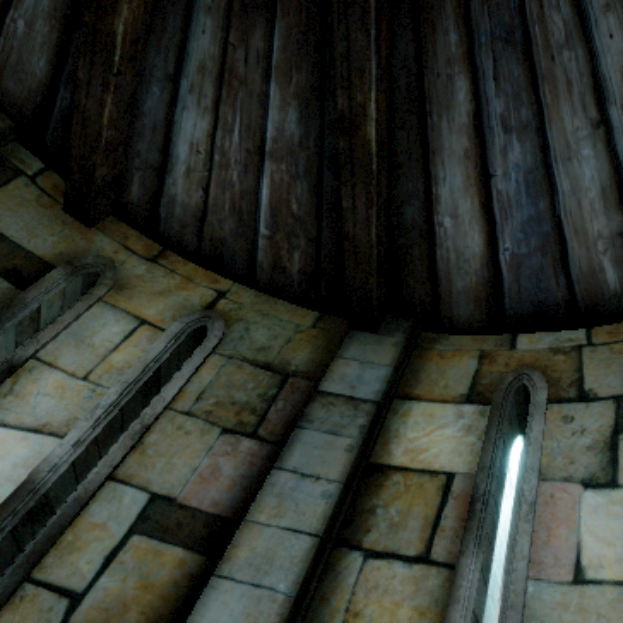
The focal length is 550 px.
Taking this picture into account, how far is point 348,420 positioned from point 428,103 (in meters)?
2.03

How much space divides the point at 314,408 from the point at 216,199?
73.2 inches

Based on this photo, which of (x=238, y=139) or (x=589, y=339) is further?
(x=238, y=139)

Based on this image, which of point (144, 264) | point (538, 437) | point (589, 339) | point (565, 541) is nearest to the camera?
point (565, 541)

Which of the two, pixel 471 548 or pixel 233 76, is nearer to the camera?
pixel 471 548

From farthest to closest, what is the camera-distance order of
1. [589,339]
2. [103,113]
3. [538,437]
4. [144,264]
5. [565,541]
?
1. [144,264]
2. [103,113]
3. [589,339]
4. [538,437]
5. [565,541]

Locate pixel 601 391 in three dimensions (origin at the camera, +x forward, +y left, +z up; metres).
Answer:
(3.26, -1.87, -0.51)

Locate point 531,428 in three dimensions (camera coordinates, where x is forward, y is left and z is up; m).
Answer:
(3.21, -1.38, -0.74)

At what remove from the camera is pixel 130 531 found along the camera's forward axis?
3111mm

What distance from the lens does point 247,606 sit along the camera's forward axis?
2.58 m

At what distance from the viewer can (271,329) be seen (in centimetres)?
457

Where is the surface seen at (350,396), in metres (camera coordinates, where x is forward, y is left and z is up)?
(3.76, -0.28, -0.60)

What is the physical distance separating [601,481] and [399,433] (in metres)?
1.32

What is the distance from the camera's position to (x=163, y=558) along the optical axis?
2.98 meters

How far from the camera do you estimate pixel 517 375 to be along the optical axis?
366 cm

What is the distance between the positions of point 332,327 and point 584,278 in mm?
1994

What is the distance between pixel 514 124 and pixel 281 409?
2.36 metres

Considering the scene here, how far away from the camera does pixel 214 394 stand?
3976 mm

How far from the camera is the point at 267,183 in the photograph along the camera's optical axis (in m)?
4.31

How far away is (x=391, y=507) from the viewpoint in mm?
3070

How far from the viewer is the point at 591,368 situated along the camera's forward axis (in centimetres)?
348

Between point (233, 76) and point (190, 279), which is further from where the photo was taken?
point (190, 279)

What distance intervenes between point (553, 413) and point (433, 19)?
2391 mm
